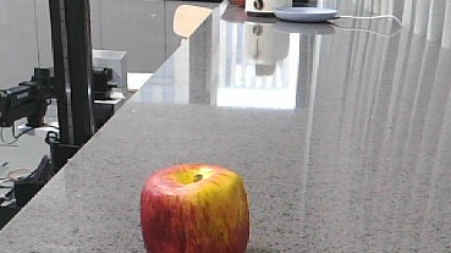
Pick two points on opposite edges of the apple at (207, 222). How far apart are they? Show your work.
Physical span ~ 6.6 cm
Opposite edges: (141, 222), (248, 222)
Span in the image = 248 - 141 = 107 px
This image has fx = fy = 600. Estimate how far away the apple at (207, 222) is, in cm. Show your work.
Depth = focal length * physical span / span in the image = 600 * 6.6 / 107 = 37.0 cm
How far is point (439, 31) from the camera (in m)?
1.645
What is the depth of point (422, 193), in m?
0.543
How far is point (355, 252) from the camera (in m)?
0.426
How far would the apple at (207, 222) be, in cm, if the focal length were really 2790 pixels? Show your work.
Depth = focal length * physical span / span in the image = 2790 * 6.6 / 107 = 172.1 cm
